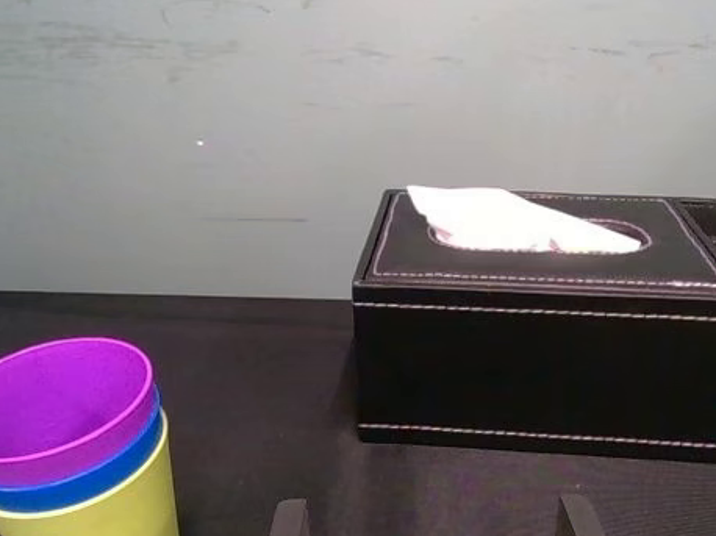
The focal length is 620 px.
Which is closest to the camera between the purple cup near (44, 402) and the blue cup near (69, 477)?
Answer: The blue cup.
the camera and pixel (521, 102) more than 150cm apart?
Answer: No.
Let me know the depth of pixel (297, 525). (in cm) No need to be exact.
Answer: 16cm.
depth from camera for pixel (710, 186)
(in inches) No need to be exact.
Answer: 25in.
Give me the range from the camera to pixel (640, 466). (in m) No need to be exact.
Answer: 0.29m.
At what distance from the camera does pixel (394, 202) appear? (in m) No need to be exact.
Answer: 0.37m.
